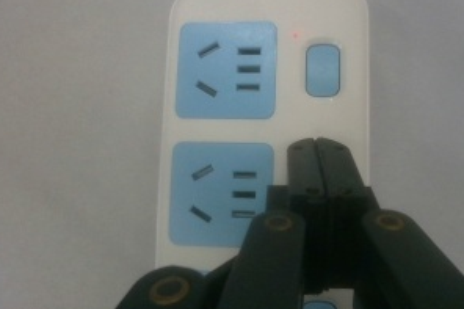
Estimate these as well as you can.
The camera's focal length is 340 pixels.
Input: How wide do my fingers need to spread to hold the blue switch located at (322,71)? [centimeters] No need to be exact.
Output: My estimate is 1 cm.
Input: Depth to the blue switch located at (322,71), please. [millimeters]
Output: About 115 mm from the camera.
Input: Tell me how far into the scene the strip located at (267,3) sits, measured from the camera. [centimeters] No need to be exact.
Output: 12 cm.
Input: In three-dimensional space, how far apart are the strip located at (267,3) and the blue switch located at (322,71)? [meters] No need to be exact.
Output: About 0.03 m apart.
